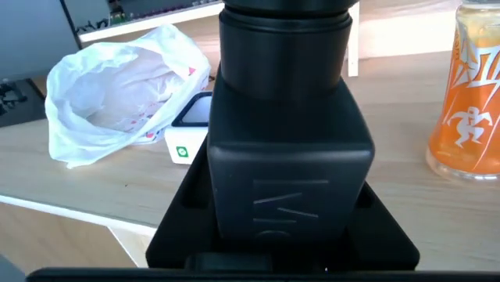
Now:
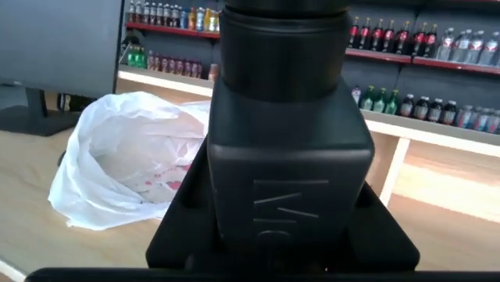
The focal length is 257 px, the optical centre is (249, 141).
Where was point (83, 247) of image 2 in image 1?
[85, 179]
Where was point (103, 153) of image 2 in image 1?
[92, 112]
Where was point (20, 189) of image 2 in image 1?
[38, 158]
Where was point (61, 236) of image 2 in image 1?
[69, 177]
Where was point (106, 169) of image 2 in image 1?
[98, 123]
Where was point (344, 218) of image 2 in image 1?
on the gripper
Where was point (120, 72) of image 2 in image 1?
[82, 37]
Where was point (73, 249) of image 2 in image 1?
[78, 182]
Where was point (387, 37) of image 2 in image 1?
out of view
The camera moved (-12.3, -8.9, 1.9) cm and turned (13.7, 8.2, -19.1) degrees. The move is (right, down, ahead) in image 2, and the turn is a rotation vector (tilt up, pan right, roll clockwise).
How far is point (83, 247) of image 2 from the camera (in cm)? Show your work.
Match in image 1: (85, 179)
Lens distortion: small
With the camera's turn undone = (85, 179) rotated by (-13.7, -8.2, 19.1) degrees = (4, 179)
Disparity in x = 4 - 83 = -79 px
Pixels from centre = 4 - 249 = -245 px
Depth = (focal length * move right - pixels from centre * move ahead) / disparity = (257 * (-12.3) - (-245) * 1.9) / (-79) = (-3161.1 - (-465.5)) / (-79) = -2695.6 / (-79) = 34.1 cm
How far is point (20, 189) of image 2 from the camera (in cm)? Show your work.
Match in image 1: (38, 158)
Lens distortion: small
With the camera's turn undone = (38, 158) rotated by (-13.7, -8.2, 19.1) degrees = (-39, 138)
Disparity in x = -39 - 20 = -59 px
Pixels from centre = -39 - 249 = -288 px
Depth = (focal length * move right - pixels from centre * move ahead) / disparity = (257 * (-12.3) - (-288) * 1.9) / (-59) = (-3161.1 - (-547.2)) / (-59) = -2613.9 / (-59) = 44.3 cm
